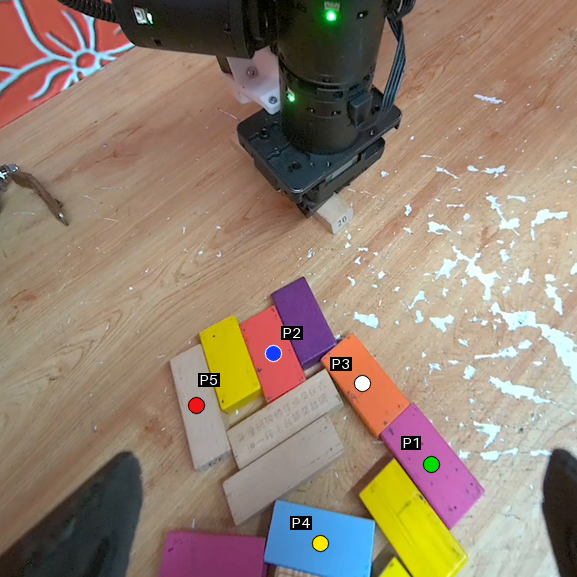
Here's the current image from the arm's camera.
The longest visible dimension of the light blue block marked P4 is 2.4 inches.
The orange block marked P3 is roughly 1.2 inches across.
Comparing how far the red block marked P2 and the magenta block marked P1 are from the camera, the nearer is the magenta block.
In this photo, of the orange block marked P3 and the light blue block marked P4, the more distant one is the orange block.
